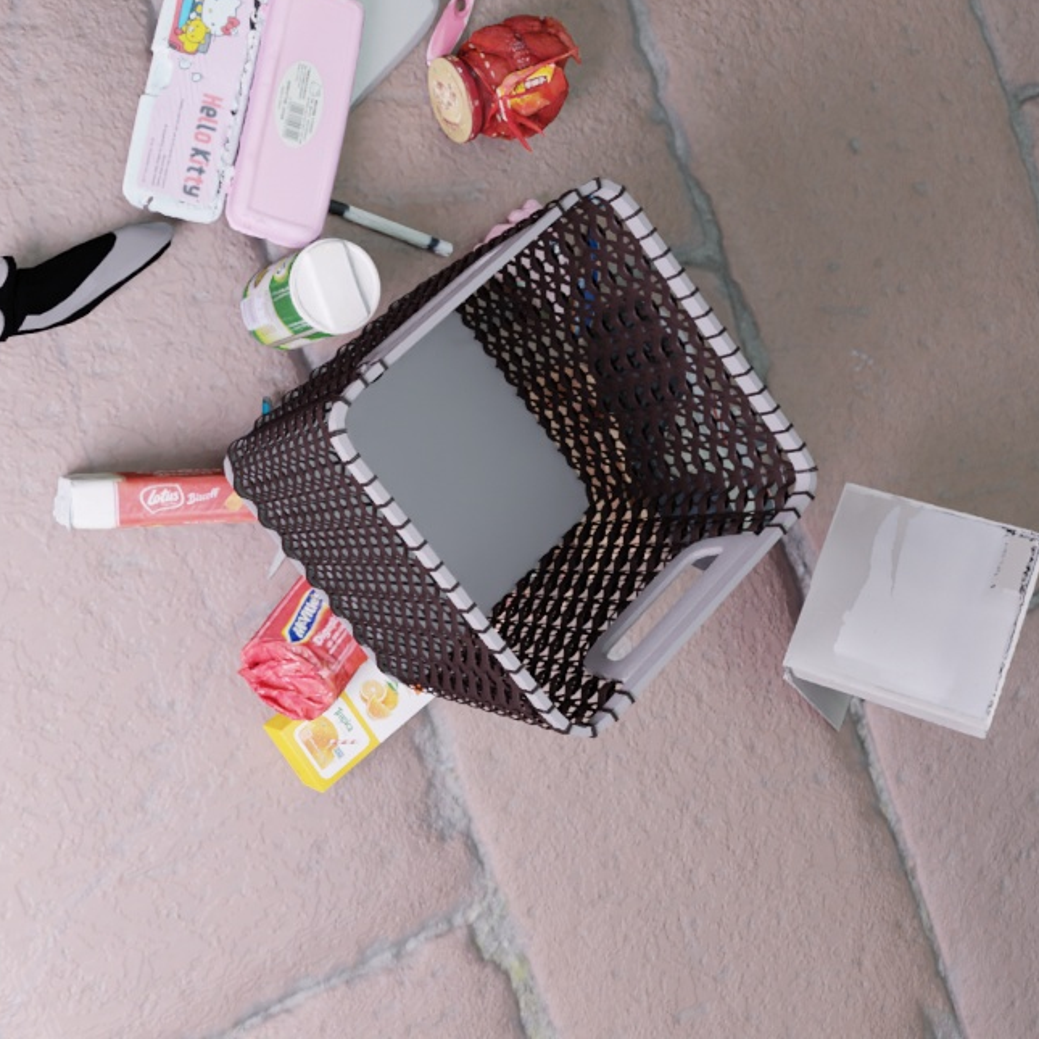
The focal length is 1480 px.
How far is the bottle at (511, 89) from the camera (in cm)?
117.6
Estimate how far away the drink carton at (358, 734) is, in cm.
112.6
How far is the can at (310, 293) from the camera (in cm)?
108.0
